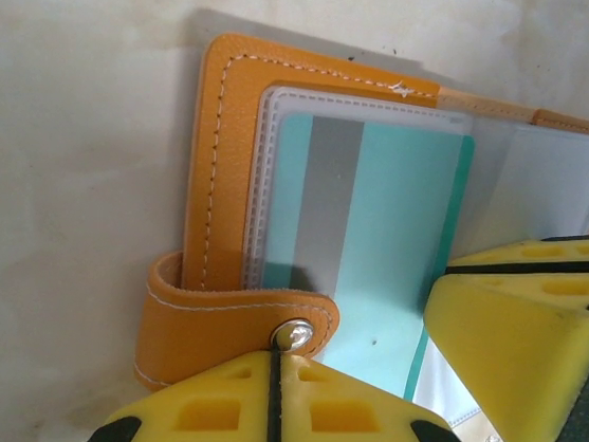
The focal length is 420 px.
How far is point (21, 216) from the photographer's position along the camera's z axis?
0.067m

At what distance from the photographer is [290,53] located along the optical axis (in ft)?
0.263

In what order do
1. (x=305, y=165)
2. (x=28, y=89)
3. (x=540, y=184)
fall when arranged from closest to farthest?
(x=28, y=89)
(x=305, y=165)
(x=540, y=184)

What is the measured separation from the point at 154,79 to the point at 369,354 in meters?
0.086

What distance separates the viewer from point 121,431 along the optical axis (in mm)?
59

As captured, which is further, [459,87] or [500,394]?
[459,87]

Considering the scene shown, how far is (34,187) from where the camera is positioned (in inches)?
2.64

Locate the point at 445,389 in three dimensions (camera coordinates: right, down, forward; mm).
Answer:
(52, 58, 145)

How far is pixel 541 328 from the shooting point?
0.083 metres

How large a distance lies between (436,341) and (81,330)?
0.286ft

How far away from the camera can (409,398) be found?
0.426 ft

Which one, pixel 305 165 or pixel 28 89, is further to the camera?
pixel 305 165

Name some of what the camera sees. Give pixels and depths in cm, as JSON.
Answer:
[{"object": "teal-and-grey credit card", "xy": [385, 231], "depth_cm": 10.3}]

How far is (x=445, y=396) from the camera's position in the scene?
147mm

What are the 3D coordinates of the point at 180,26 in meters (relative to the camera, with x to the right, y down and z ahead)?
(-0.020, -0.034, 0.073)

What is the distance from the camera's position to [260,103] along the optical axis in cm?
7.9

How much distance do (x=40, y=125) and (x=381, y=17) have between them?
74 millimetres

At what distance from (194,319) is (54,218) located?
3.0cm
